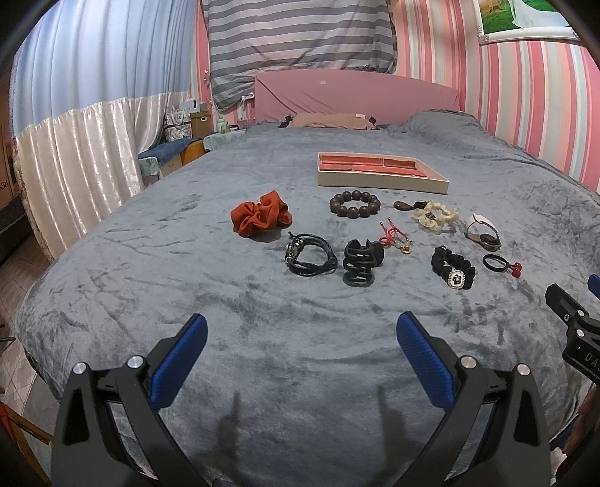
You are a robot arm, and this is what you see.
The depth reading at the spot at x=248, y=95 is 182.0 centimetres.
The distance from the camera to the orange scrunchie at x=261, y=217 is 32.1 centimetres.
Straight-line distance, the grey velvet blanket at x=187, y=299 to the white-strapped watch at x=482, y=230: 50.1 centimetres.
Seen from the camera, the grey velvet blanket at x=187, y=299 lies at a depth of 23.0 centimetres.
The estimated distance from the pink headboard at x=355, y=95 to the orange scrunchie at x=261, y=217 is 196.9 centimetres.
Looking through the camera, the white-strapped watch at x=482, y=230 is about 34.7 centimetres away.
